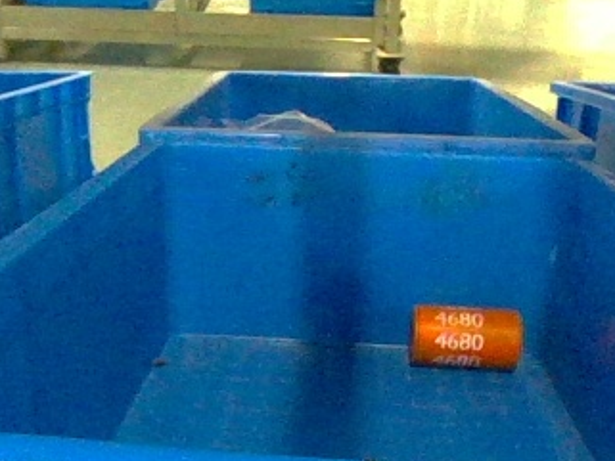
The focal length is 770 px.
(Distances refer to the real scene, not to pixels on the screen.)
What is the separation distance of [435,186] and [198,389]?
8.87 inches

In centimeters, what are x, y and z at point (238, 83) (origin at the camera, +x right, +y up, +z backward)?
(-8.6, 18.1, -97.6)

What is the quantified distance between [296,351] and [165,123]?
0.682 ft

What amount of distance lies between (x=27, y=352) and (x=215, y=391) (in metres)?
0.225

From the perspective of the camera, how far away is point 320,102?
997 mm

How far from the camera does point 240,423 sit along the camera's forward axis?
19.65 inches

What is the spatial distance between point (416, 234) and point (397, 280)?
39 millimetres

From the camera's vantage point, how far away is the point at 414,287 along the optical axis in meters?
0.589

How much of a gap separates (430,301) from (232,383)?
0.540 feet

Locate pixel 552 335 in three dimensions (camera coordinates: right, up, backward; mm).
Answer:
(179, -77, -561)

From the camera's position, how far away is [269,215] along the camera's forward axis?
0.577 meters

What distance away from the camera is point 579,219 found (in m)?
0.527

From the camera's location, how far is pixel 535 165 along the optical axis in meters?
0.559

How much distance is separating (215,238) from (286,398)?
13.6 centimetres

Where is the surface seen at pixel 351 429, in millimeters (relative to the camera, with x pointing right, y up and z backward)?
(29, -132, -498)

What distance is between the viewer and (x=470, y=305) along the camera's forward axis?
59.2 centimetres

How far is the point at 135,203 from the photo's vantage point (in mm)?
493

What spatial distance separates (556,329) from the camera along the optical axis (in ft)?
1.828
